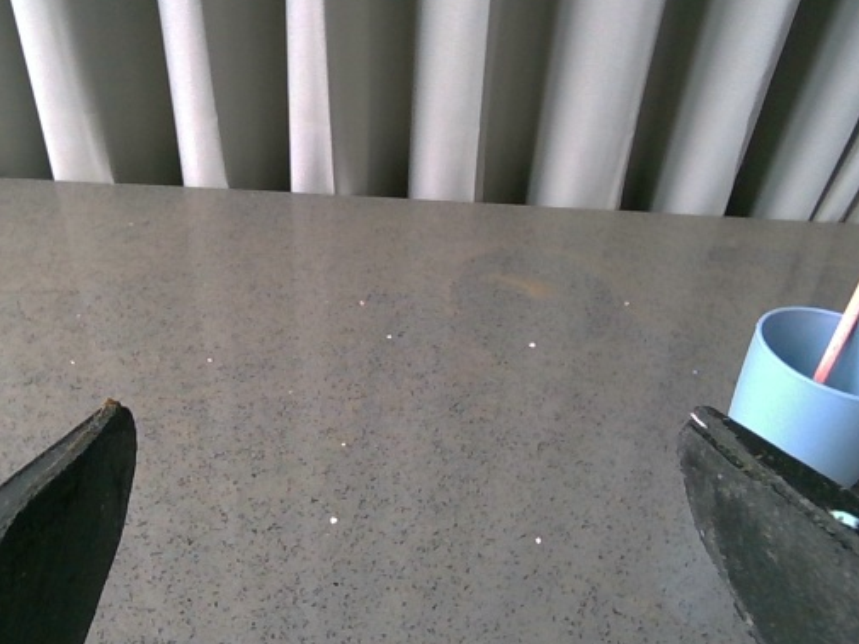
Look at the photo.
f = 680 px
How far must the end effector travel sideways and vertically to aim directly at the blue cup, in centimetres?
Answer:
Right 23.3 cm, down 15.7 cm
